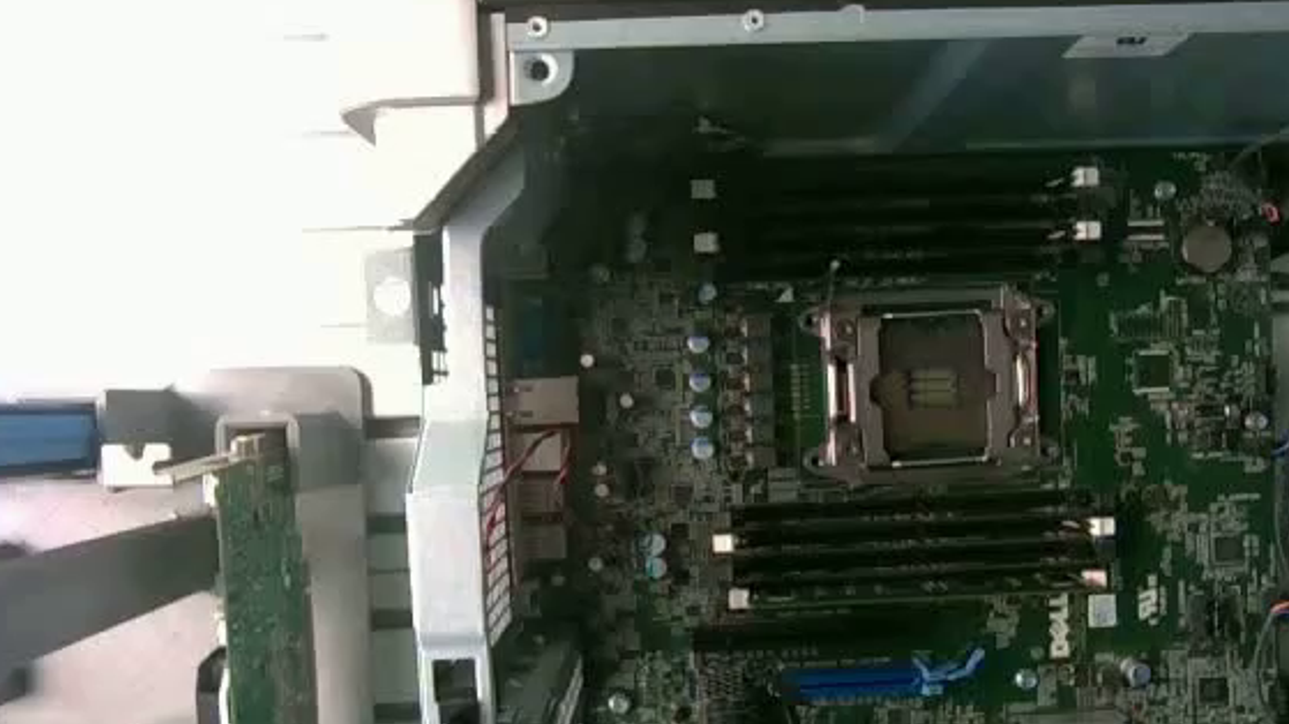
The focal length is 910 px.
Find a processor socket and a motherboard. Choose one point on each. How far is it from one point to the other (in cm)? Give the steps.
Processor socket: pixel (930, 370), depth ~ 35.9 cm
Motherboard: pixel (888, 446), depth ~ 35.9 cm
Difference in the image plane ~ 3.4 cm
Depth difference = 35.9 - 35.9 = 0.0 cm
Total distance = sqrt(difference in the image plane**2 + depth difference**2) = sqrt(3.4**2 + 0.0**2) = 3.4 cm
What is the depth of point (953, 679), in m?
0.353
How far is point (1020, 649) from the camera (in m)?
0.367
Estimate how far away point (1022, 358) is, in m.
0.358
